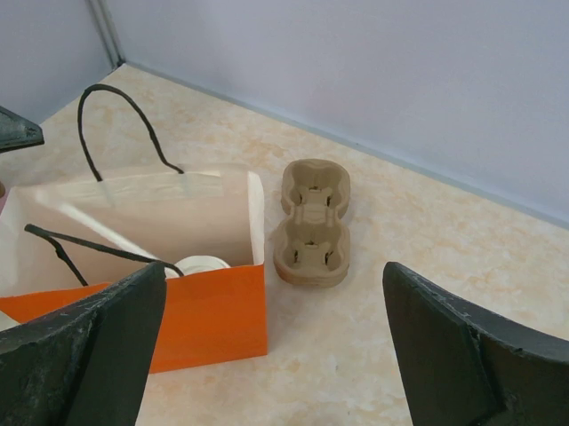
Which one's nearer, the spot at 8,89 or the spot at 446,393?
spot at 446,393
Order the spot at 231,250 and the spot at 119,86 by distance to the camera: which is closest?
spot at 231,250
The spot at 85,185 vs the spot at 182,38, which is nearer the lens?
spot at 85,185
Give the 3D distance separating the spot at 231,250 and the spot at 8,89. [cm] Digits only.
63.5
depth of the spot at 356,67
[cm] Digits only.
67.2
How far does the spot at 356,67 sit from the spot at 182,38 in cm? Digits only.
38.7
